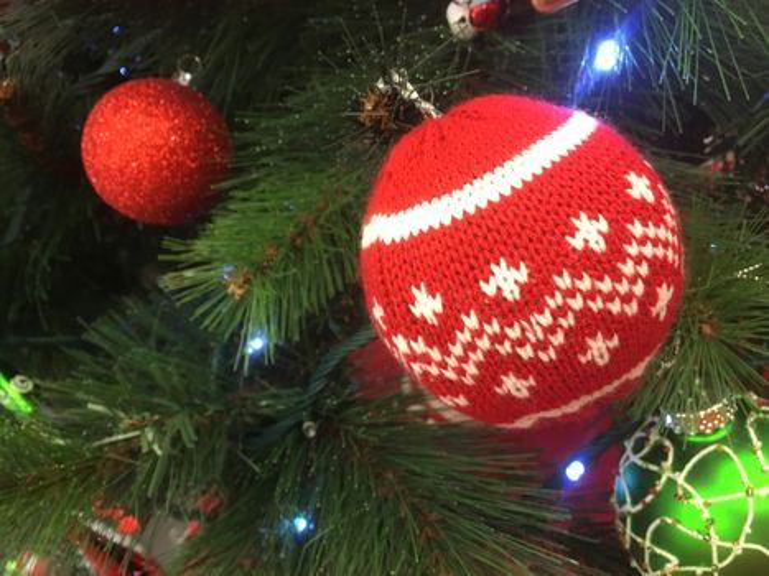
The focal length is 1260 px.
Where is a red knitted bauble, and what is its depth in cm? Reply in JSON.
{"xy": [522, 260], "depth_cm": 32.3}
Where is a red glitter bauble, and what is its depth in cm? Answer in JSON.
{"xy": [155, 150], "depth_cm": 44.7}
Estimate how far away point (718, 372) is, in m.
0.410
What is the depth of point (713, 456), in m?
0.420
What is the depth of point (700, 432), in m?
0.423
